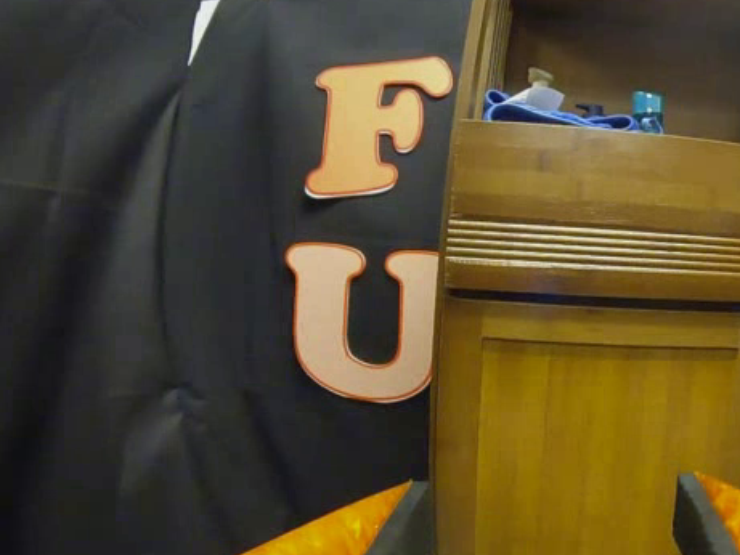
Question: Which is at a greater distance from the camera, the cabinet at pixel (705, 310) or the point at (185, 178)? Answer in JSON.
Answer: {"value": "point at (185, 178)"}

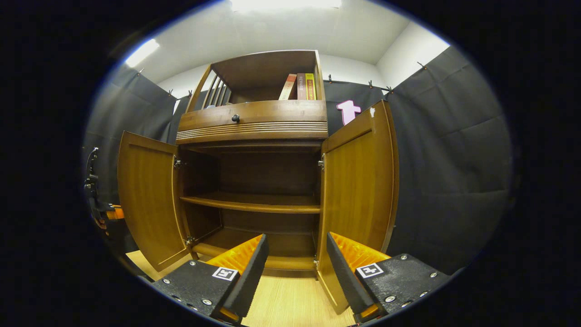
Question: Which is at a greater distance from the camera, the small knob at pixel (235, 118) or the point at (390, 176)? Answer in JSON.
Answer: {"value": "small knob at pixel (235, 118)"}

